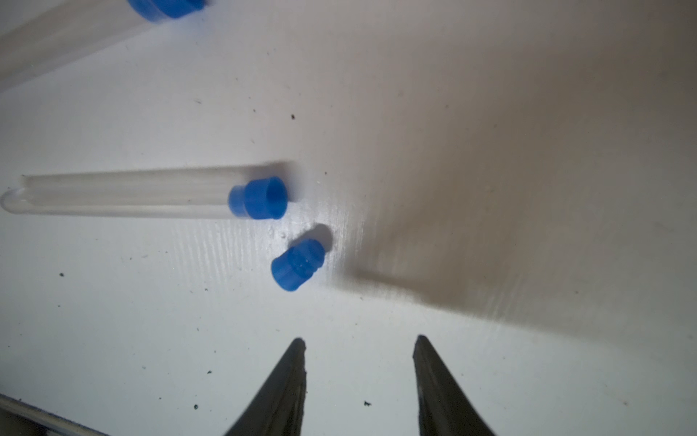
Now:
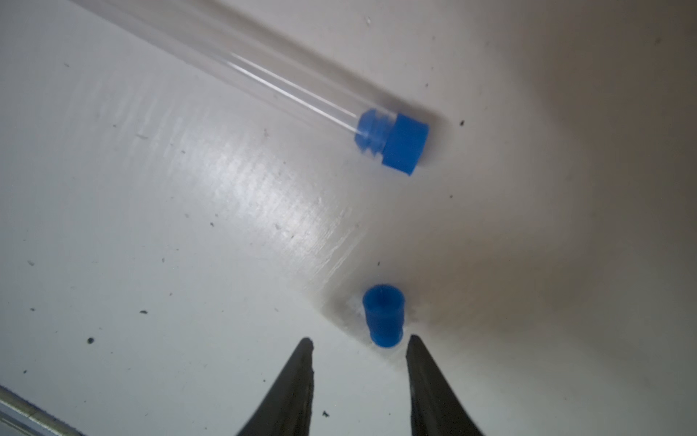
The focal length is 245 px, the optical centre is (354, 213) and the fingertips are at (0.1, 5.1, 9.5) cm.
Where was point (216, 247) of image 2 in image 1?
[218, 303]
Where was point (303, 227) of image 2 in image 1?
[253, 261]
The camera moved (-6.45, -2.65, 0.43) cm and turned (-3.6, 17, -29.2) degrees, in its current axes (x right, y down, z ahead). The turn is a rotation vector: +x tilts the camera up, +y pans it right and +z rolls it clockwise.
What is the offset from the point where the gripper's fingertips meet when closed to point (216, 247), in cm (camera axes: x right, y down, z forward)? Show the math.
Same point in image 1: (218, 303)
Lens distortion: small
With the camera's turn undone = (218, 303) rotated by (3.6, -17, 29.2) degrees = (72, 190)
Disparity in x = 72 - 216 = -144 px
Pixels from centre = 72 - 354 = -282 px
Depth = (focal length · move right - pixels from centre · move ahead) / disparity = (245 · (-6.45) - (-282) · 0.43) / (-144) = (-1580.25 - (-121.26)) / (-144) = -1458.99 / (-144) = 10.1 cm
Right of the camera = (x - centre x) · depth / focal length = (216 - 354) · 10.1 / 245 = -5.7 cm
Down from the camera = (y - centre y) · depth / focal length = (247 - 213) · 10.1 / 245 = 1.4 cm
Offset = (right, down, depth) - fingertips = (-5.7, 1.4, 10.1) - (0.1, 5.1, 9.5) = (-5.8, -3.7, 0.6) cm
If I closed now, would that point be between the fingertips? no
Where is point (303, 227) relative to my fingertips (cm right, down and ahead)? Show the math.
Same point in image 1: (253, 261)
Lens distortion: small
With the camera's turn undone = (253, 261) rotated by (3.6, -17, 29.2) degrees = (147, 167)
Disparity in x = 147 - 303 = -156 px
Pixels from centre = 147 - 354 = -207 px
Depth = (focal length · move right - pixels from centre · move ahead) / disparity = (245 · (-6.45) - (-207) · 0.43) / (-156) = (-1580.25 - (-89.01)) / (-156) = -1491.24 / (-156) = 9.6 cm
Right of the camera = (x - centre x) · depth / focal length = (303 - 354) · 9.6 / 245 = -2.0 cm
Down from the camera = (y - centre y) · depth / focal length = (227 - 213) · 9.6 / 245 = 0.5 cm
Offset = (right, down, depth) - fingertips = (-2.0, 0.5, 9.6) - (0.1, 5.1, 9.5) = (-2.1, -4.6, 0.1) cm
If I closed now, would that point be between the fingertips? no
